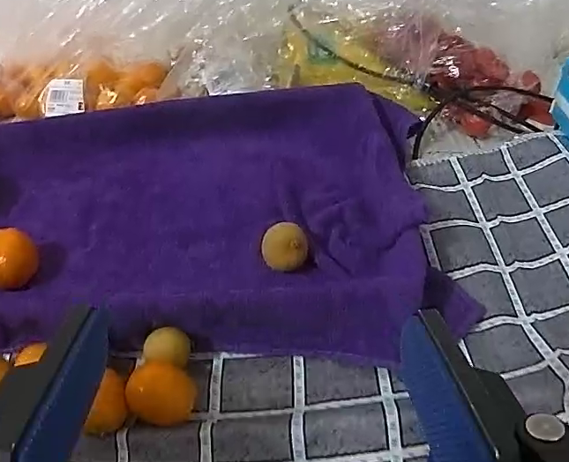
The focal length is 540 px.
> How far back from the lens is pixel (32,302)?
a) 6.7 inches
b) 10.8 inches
b
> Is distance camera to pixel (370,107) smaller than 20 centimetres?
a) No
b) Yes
a
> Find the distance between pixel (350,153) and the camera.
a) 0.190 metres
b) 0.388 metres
b
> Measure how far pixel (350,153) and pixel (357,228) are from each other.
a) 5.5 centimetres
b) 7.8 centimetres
b
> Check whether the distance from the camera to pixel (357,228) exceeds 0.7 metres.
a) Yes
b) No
b
